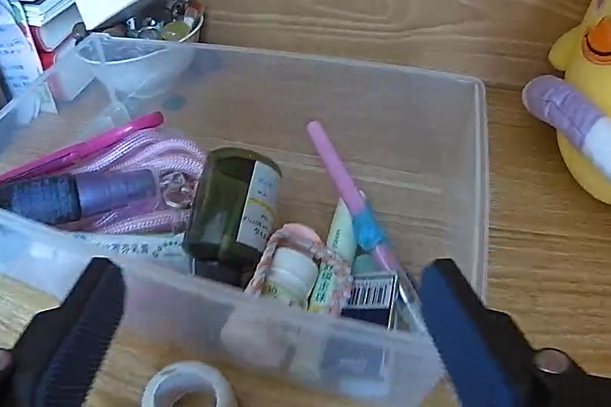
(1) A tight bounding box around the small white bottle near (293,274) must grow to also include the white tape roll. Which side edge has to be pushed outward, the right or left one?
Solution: left
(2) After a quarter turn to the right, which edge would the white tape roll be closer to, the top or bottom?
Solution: top
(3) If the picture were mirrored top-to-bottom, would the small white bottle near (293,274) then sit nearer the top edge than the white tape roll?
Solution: no
